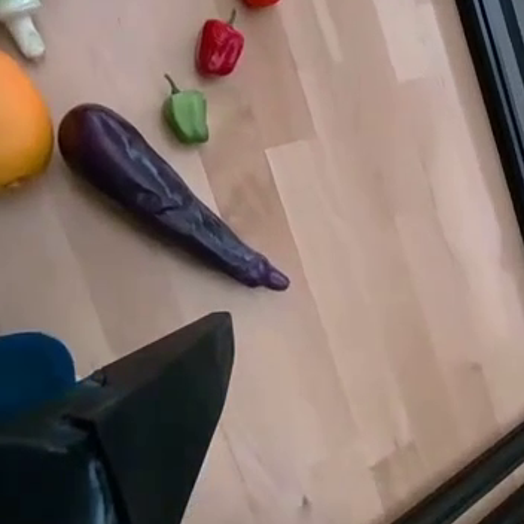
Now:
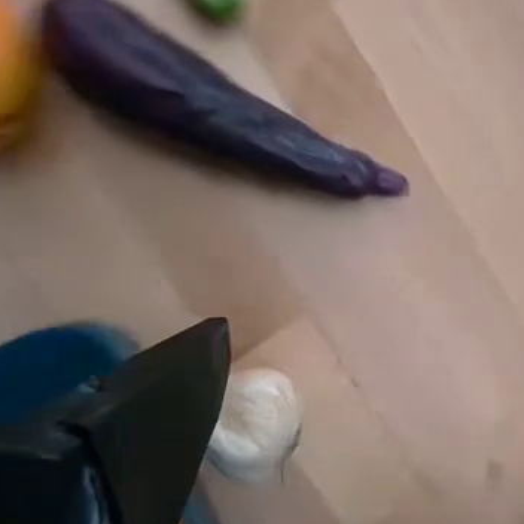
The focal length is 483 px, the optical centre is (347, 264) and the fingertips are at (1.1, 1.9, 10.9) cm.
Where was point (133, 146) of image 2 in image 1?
[97, 212]
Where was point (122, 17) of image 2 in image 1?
[127, 132]
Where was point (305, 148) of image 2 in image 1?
[227, 245]
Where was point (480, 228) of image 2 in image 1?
[331, 326]
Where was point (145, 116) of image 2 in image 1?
[124, 201]
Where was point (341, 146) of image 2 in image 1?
[250, 248]
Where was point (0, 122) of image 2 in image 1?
[17, 179]
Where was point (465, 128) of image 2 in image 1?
[335, 255]
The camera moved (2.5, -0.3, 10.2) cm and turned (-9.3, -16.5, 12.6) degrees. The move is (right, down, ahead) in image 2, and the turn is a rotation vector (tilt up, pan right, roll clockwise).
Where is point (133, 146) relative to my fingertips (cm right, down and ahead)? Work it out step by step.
Match in image 1: (97, 212)
Lens distortion: small
Without the rotation = (97, 212) rotated by (9.3, 16.5, -12.6) degrees = (237, 178)
Disparity in x = 237 − 133 = 104 px
Pixels from centre = 237 − 347 = -110 px
Depth = (focal length × move right − pixels from centre × move ahead) ÷ disparity = (483 × 2.5 − (-110) × 10.2) ÷ 104 = (1207.5 − (-1122)) ÷ 104 = 2329.5 ÷ 104 = 22.4 cm
Right of the camera = (x − centre x) × depth ÷ focal length = (133 − 347) × 22.4 ÷ 483 = -9.9 cm
Down from the camera = (y − centre y) × depth ÷ focal length = (146 − 264) × 22.4 ÷ 483 = -5.5 cm
Offset = (right, down, depth) − fingertips = (-9.9, -5.5, 22.4) − (1.1, 1.9, 10.9) = (-11.0, -7.4, 11.5) cm
Would closing now pinch that exact spot? no
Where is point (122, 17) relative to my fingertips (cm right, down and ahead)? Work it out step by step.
Match in image 1: (127, 132)
Lens distortion: small
Without the rotation = (127, 132) rotated by (9.3, 16.5, -12.6) degrees = (242, 95)
Disparity in x = 242 − 122 = 120 px
Pixels from centre = 242 − 347 = -105 px
Depth = (focal length × move right − pixels from centre × move ahead) ÷ disparity = (483 × 2.5 − (-105) × 10.2) ÷ 120 = (1207.5 − (-1071)) ÷ 120 = 2278.5 ÷ 120 = 19.0 cm
Right of the camera ≈ -8.9 cm
Down from the camera ≈ -9.9 cm
Offset = (right, down, depth) − fingertips = (-8.9, -9.9, 19.0) − (1.1, 1.9, 10.9) = (-10.0, -11.8, 8.1) cm
Would closing now pinch that exact spot? no
